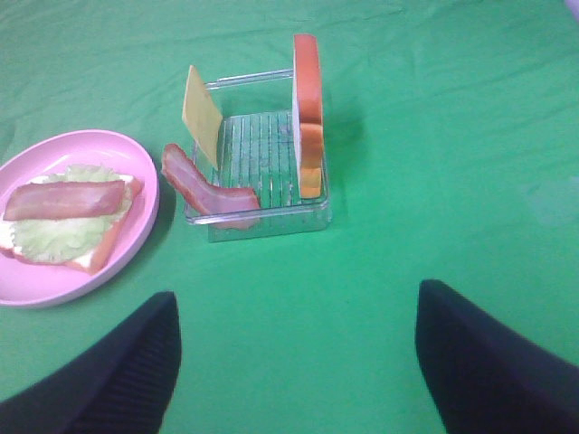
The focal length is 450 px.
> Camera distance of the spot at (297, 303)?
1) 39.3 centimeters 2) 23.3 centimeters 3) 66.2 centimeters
1
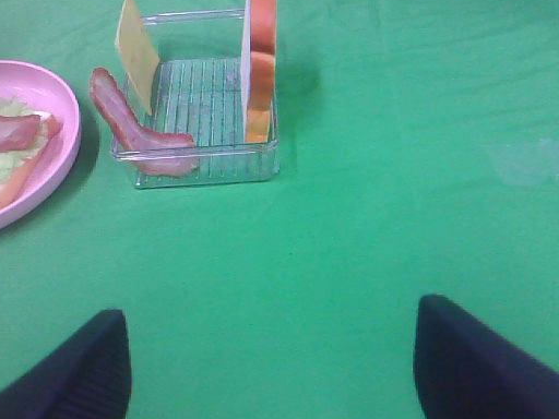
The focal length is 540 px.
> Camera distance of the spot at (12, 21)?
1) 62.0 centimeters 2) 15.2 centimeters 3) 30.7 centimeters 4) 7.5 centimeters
1
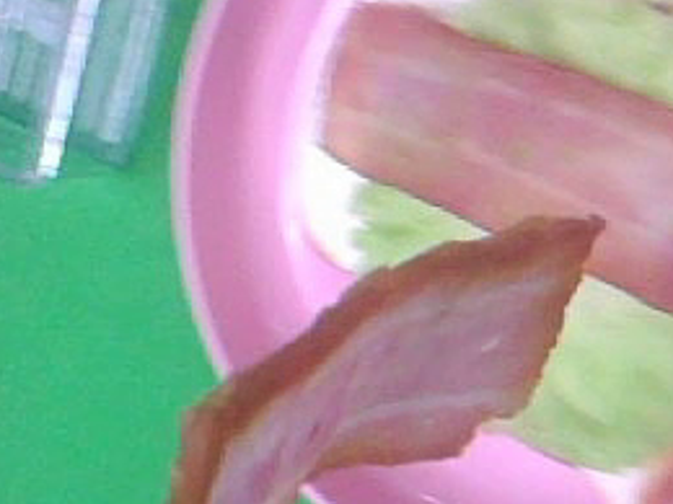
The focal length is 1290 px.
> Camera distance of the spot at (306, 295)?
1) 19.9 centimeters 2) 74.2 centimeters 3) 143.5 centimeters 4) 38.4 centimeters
4
